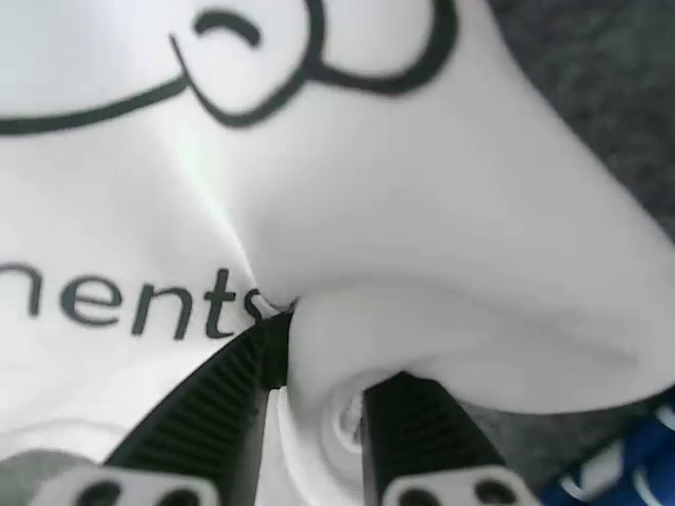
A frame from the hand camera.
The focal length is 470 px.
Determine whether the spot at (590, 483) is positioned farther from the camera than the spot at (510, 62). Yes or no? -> yes
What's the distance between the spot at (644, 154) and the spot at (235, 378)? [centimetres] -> 10.6 cm
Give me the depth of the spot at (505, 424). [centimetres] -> 16.2 cm
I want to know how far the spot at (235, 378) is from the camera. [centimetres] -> 11.5 cm
